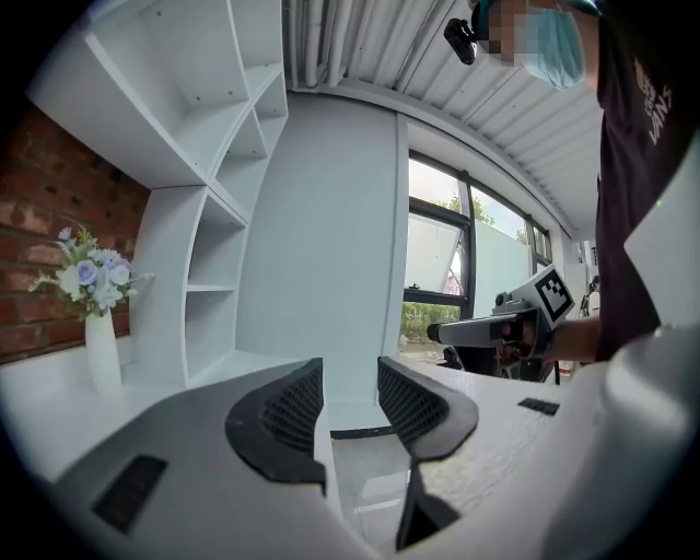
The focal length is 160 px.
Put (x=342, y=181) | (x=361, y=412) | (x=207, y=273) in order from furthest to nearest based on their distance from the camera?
(x=342, y=181) → (x=361, y=412) → (x=207, y=273)

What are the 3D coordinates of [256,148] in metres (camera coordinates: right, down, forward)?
(-0.401, -0.553, 0.532)

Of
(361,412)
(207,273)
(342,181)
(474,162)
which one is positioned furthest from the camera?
(474,162)

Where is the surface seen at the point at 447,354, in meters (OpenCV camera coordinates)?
(0.975, 0.771, 1.449)

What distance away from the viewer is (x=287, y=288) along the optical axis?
90.6 cm

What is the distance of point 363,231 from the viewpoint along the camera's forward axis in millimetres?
1022

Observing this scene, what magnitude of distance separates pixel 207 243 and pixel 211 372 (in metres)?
0.48

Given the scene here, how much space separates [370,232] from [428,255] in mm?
743

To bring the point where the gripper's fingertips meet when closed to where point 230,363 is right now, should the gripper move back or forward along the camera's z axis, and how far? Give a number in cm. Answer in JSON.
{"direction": "forward", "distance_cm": 33.7}

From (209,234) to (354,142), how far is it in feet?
3.82

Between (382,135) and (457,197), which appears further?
(457,197)

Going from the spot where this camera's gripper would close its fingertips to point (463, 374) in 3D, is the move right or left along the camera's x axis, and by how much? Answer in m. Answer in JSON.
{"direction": "right", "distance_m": 0.046}

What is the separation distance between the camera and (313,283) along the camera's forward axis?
0.94 metres

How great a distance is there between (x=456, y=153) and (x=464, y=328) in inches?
83.36

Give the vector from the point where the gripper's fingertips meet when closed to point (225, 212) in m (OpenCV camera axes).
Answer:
(-0.409, -0.265, 0.323)

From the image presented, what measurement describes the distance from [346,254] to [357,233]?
0.15 metres

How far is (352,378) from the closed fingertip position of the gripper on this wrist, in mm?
1028

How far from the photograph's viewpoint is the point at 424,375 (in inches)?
2.87

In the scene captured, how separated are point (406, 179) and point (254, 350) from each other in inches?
61.14

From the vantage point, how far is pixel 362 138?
1065 mm

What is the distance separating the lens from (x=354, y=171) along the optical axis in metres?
1.03

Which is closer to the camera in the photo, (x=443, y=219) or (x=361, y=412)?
(x=361, y=412)

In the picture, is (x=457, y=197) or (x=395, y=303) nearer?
(x=395, y=303)

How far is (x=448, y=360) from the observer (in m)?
1.42

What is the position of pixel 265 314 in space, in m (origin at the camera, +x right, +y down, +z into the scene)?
(-0.492, 0.203, 0.871)

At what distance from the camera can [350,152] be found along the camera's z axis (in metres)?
1.03

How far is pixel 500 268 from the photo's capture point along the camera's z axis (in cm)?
167.7
